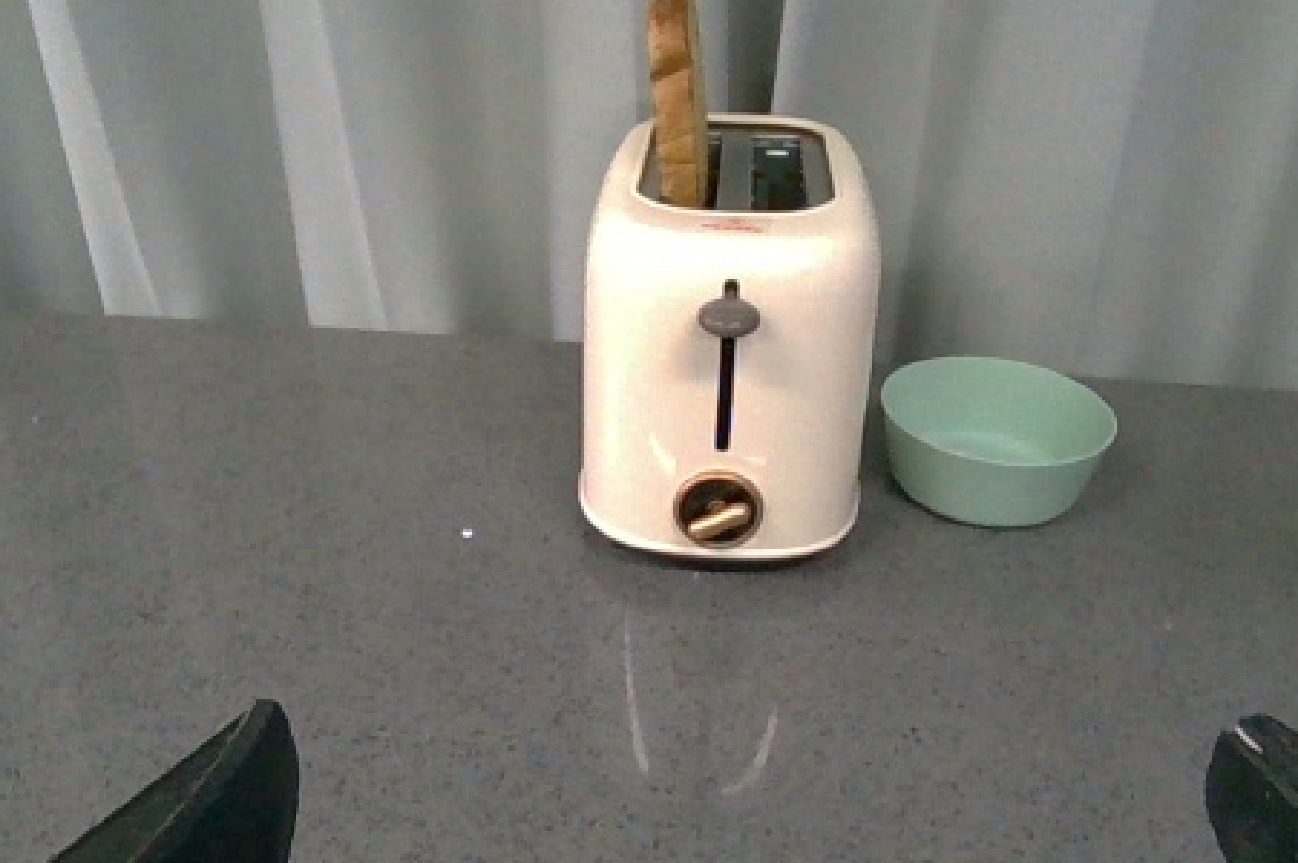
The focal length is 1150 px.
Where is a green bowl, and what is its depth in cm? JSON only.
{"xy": [977, 418], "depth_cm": 65.6}
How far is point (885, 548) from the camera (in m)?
0.571
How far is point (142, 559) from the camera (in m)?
0.553
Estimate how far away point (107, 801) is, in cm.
41.8
